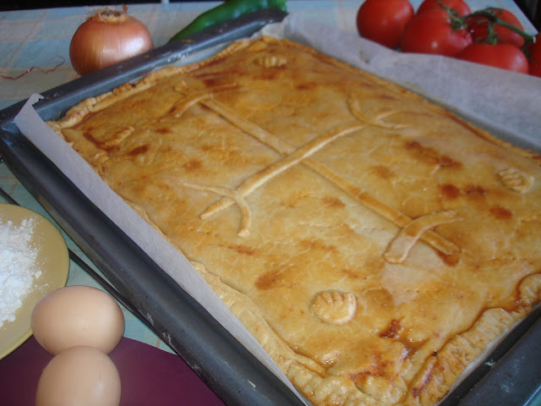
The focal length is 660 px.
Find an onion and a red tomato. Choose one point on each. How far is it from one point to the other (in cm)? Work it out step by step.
Onion: at (107, 41), depth: about 62.4 cm
Red tomato: at (434, 35), depth: about 63.3 cm
Difference across the image: about 31.2 cm
Depth difference = 63.3 - 62.4 = 0.9 cm
Straight-line distance = sqrt(difference across the image^2 + depth difference^2) = sqrt(31.2^2 + 0.9^2) = 31.2 cm
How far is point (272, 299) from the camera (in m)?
0.439
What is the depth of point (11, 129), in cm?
53.9
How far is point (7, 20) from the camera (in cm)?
81.1
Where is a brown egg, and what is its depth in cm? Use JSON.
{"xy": [77, 320], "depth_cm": 41.9}
